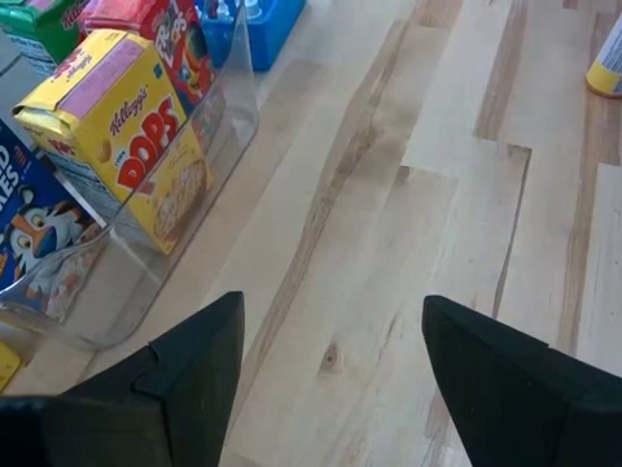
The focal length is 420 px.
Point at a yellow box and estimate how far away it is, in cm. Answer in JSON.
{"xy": [101, 116], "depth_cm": 20.7}
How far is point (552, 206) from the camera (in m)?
0.282
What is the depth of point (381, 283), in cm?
26.9
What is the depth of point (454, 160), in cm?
31.3
